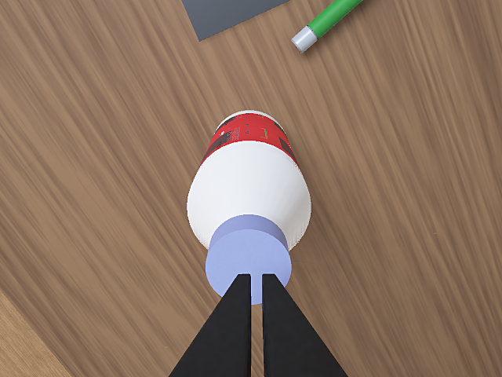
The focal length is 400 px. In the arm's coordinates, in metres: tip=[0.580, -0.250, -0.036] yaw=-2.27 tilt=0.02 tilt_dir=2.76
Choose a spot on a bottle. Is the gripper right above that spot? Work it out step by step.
Bottle: at (249, 192)
Where the gripper would land: (255, 260)
Error right in the picture ≈ -0.002 m
Error up in the picture ≈ 0.015 m
Picture right, in the arm's axes = (cos(yaw), sin(yaw)) = (cos(-2.27), sin(-2.27)) = (-0.644, -0.765)
Picture up, in the arm's axes = (-sin(yaw), cos(yaw)) = (0.765, -0.644)
Move = error right · picture right + error up · picture up = -0.002 · (-0.644, -0.765) + 0.015 · (0.765, -0.644) = (0.013, -0.008) m
Goal = tip + move = (0.580, -0.250) + (0.013, -0.008) = (0.593, -0.258) m
Distance to move = √(0.013² + (-0.008)²) = 0.015 m
Lined up (within 0.02 m)? 0.015 < 0.02, so yes
